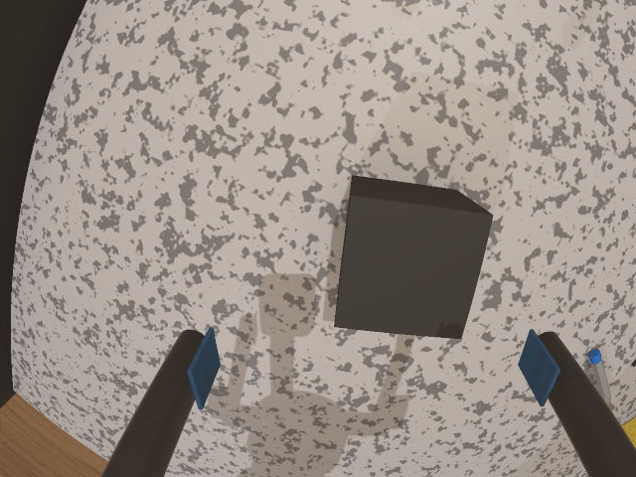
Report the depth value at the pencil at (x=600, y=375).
215mm.
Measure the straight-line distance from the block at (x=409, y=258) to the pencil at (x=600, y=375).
217mm.
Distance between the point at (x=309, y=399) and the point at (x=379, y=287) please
141mm.
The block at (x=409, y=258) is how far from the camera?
149mm.
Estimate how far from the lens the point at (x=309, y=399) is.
252mm.
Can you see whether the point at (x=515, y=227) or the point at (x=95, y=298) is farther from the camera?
The point at (x=95, y=298).
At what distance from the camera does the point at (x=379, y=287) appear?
154mm.
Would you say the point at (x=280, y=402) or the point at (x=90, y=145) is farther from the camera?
The point at (x=280, y=402).
